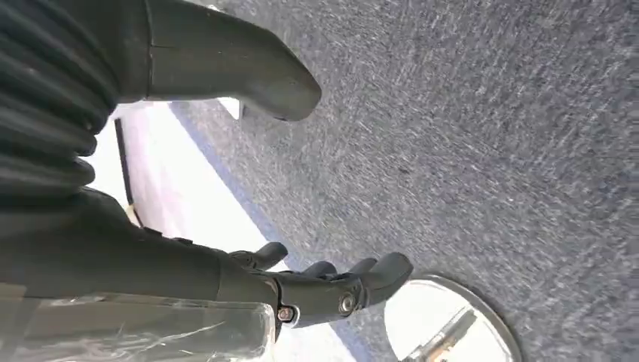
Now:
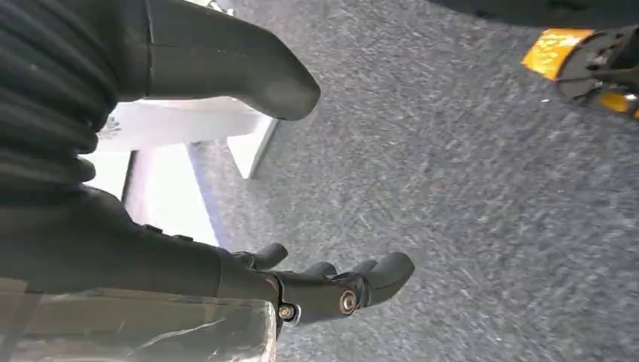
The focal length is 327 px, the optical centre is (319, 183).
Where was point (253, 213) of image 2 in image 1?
[255, 151]
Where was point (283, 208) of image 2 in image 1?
[282, 137]
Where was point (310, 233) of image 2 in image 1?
[315, 153]
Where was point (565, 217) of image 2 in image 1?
[562, 65]
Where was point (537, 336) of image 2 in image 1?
[547, 188]
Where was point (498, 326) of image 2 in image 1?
[509, 189]
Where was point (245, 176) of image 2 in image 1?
[235, 116]
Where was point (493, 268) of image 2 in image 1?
[498, 136]
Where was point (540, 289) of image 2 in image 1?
[545, 144]
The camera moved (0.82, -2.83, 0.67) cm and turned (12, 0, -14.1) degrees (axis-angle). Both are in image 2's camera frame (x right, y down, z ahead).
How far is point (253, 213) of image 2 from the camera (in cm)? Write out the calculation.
Match in image 1: (255, 151)
Lens distortion: small
With the camera's turn undone = (255, 151) rotated by (-12, 0, 14.1) degrees = (257, 204)
Disparity in y = 204 − 213 = -9 px, too small to triangulate
Estimated depth ≈ 105.5 cm
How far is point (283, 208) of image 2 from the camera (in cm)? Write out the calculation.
Match in image 1: (282, 137)
Lens distortion: small
With the camera's turn undone = (282, 137) rotated by (-12, 0, 14.1) degrees = (286, 198)
Disparity in y = 198 − 208 = -10 px
Pixels from centre = 198 − 183 = 15 px
Depth = (focal length × move down − pixels from centre × move ahead) / disparity = (327 × (-2.83) − 15 × 0.67) / (-10) = (-925.41 − 10.05) / (-10) = -935.46 / (-10) = 93.5 cm
